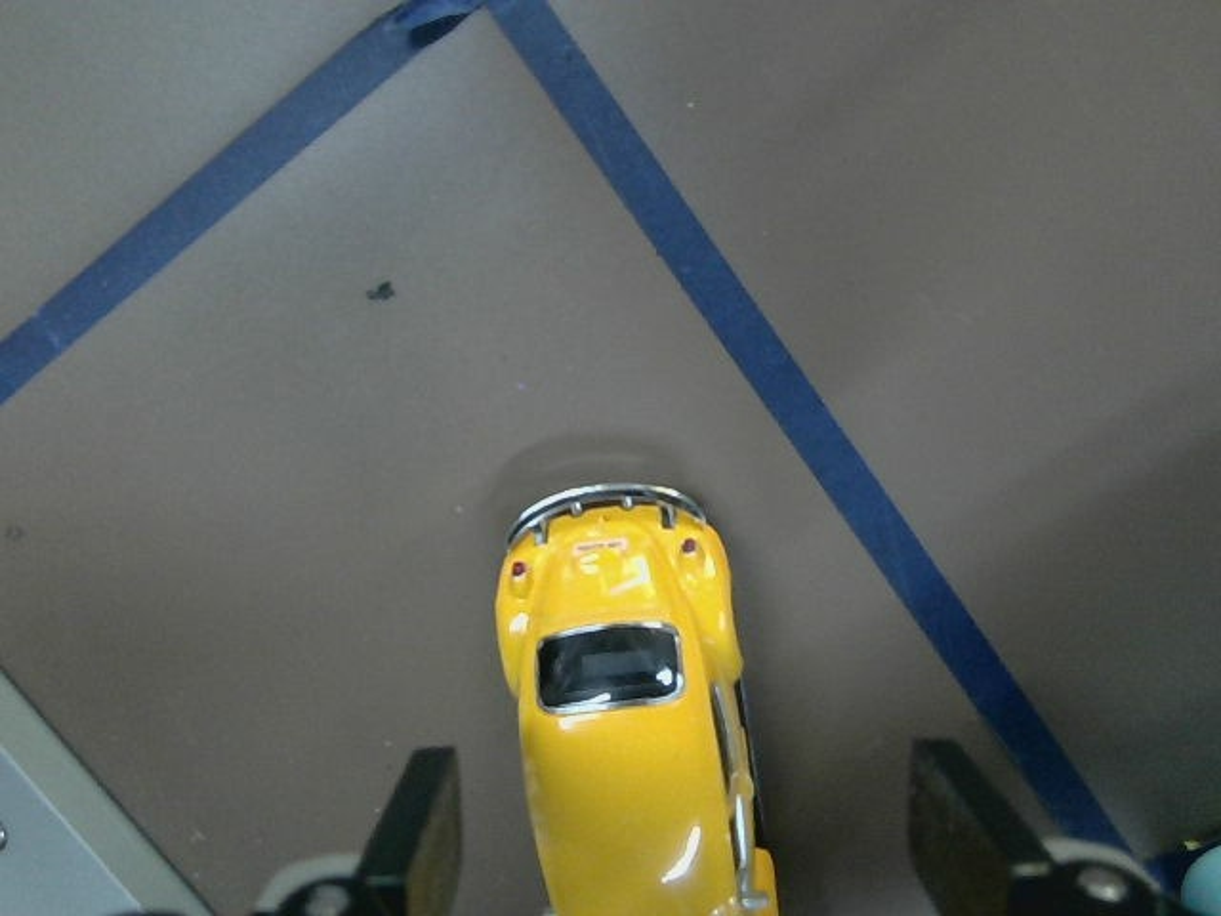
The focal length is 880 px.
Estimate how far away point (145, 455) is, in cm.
19.6
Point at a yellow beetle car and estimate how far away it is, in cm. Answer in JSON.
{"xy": [620, 659], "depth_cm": 16.0}
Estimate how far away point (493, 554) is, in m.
0.193
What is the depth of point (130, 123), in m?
0.182
